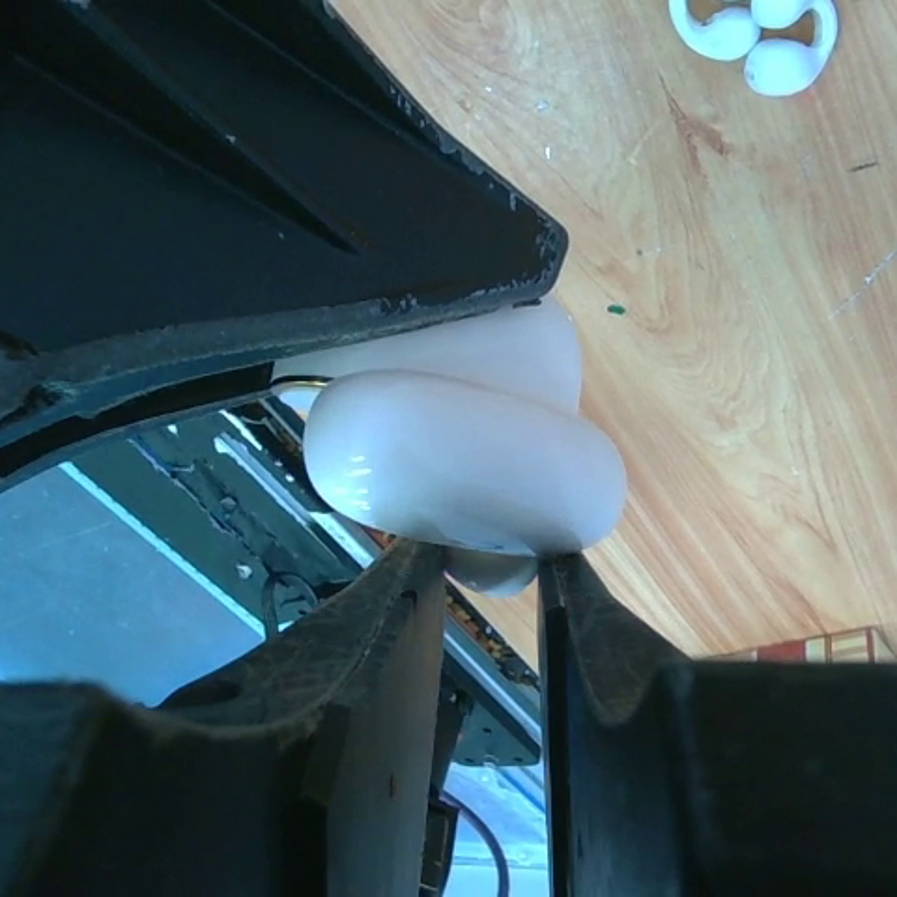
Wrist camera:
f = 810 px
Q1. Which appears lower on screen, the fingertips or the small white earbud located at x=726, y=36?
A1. the fingertips

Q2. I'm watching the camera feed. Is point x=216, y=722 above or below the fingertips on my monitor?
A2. below

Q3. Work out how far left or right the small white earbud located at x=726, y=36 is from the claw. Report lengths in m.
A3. 0.056 m right

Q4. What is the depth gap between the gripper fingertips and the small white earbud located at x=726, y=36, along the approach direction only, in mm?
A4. 124 mm

